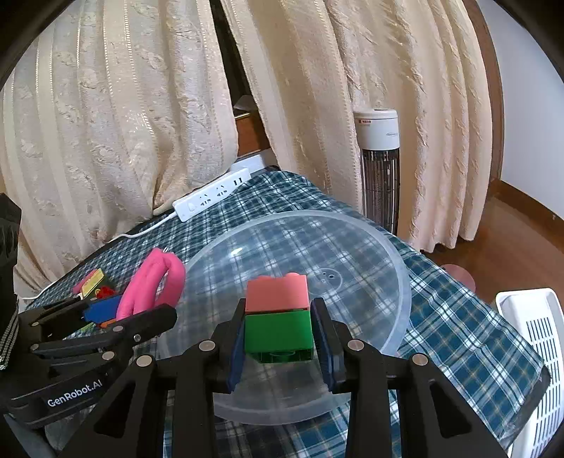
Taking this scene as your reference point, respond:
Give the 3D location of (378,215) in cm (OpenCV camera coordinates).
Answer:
(28.3, -9.5, 59.9)

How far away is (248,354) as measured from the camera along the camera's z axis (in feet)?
0.31

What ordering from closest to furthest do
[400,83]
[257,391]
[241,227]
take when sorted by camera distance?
1. [257,391]
2. [241,227]
3. [400,83]

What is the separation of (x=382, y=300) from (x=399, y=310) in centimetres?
4.4

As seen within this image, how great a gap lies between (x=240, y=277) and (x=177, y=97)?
1.128 feet

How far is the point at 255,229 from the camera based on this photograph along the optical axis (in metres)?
0.27

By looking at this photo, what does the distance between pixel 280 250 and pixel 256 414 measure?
0.628 feet

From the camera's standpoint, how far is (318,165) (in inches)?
20.25

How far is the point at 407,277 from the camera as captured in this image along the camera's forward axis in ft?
0.48

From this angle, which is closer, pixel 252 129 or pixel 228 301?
pixel 228 301

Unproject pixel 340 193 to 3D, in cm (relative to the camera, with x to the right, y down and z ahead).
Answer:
(14.3, -13.6, 52.2)

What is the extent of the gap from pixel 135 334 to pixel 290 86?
0.54 m

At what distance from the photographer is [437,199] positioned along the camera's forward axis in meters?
0.81

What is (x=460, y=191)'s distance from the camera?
2.559 feet

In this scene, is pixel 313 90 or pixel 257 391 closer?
pixel 257 391

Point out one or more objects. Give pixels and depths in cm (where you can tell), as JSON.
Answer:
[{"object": "tower heater", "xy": [381, 169], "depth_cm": 50.5}, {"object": "white basket", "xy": [532, 338]}]

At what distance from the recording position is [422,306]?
151 millimetres

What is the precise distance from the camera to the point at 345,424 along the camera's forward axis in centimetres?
10.2
